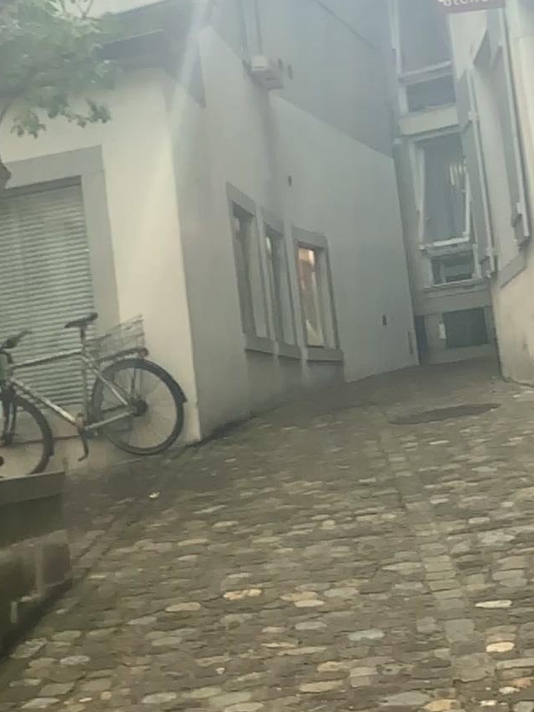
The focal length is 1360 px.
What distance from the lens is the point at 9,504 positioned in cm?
449

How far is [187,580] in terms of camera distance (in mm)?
4761

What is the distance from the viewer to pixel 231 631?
4.17 m

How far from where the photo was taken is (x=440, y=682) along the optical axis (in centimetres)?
350
